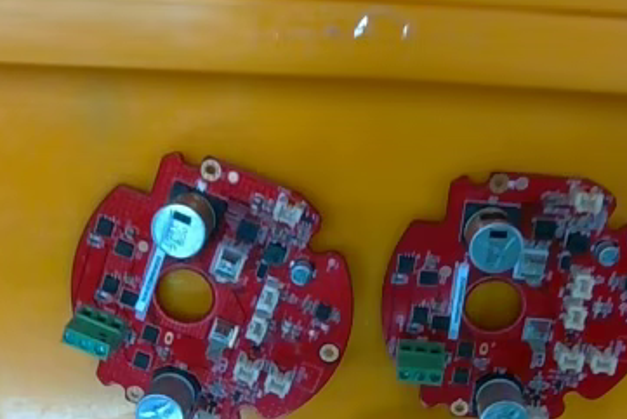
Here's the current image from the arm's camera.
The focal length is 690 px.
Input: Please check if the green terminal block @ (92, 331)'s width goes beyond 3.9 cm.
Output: No.
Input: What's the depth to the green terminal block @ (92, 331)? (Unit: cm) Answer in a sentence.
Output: The estimated depth of the green terminal block @ (92, 331) from the camera is 21.6 cm.
